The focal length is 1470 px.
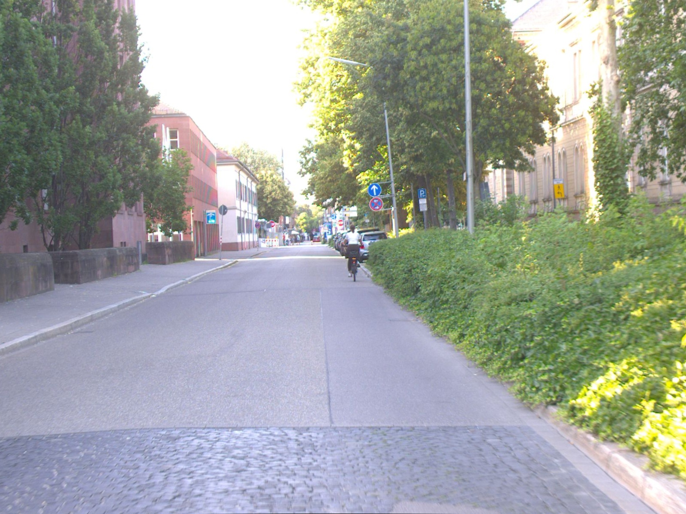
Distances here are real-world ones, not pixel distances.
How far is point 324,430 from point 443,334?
10707mm

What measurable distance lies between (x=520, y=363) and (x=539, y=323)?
59 cm

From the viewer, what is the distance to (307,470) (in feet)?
33.2

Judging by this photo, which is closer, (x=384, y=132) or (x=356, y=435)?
(x=356, y=435)

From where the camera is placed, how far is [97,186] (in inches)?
1945

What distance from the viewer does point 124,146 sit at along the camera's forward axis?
172ft

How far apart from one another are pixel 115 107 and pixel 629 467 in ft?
146

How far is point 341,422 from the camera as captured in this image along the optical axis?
1265 cm

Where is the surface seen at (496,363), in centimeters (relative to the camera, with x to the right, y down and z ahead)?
(164, 113, 1572)

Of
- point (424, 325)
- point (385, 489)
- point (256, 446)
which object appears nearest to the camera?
point (385, 489)

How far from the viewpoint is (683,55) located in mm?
45560

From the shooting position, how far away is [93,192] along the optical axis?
48026mm

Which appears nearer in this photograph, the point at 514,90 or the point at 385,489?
the point at 385,489

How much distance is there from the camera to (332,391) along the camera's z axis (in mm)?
15167

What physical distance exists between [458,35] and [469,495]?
3678 centimetres

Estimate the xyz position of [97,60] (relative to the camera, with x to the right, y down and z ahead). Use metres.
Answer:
(-8.20, -6.52, 48.82)

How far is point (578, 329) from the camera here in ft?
43.4

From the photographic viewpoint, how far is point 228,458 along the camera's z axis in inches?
422

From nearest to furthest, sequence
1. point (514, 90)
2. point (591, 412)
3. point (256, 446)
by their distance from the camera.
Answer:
point (591, 412) < point (256, 446) < point (514, 90)

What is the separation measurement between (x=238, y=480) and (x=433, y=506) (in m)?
1.52

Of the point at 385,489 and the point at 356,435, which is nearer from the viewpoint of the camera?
the point at 385,489

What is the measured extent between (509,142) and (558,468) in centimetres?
3484

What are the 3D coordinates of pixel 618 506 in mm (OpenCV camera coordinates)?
(1642, 1476, 8781)
